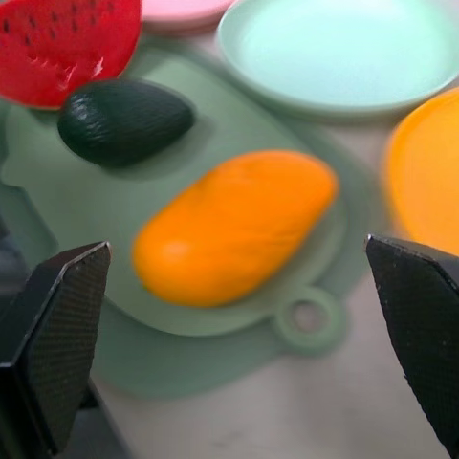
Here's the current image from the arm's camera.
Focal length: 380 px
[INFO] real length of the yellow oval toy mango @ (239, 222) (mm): 111
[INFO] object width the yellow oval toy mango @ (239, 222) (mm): 59
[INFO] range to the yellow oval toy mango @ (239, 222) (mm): 173
